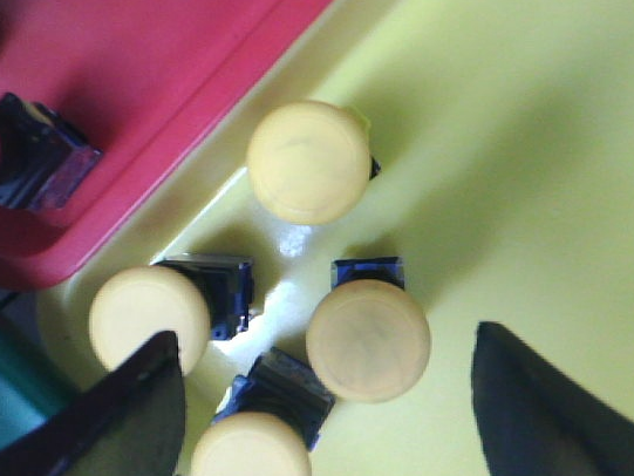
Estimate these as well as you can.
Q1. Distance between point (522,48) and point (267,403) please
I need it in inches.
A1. Approximately 6.8 inches.

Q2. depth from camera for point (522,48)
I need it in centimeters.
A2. About 23.6 centimeters.

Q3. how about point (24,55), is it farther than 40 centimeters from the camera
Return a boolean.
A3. false

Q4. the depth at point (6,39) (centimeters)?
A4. It's roughly 25.6 centimeters from the lens.

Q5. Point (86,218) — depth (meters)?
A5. Approximately 0.229 meters.

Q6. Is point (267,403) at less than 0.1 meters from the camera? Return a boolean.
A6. false

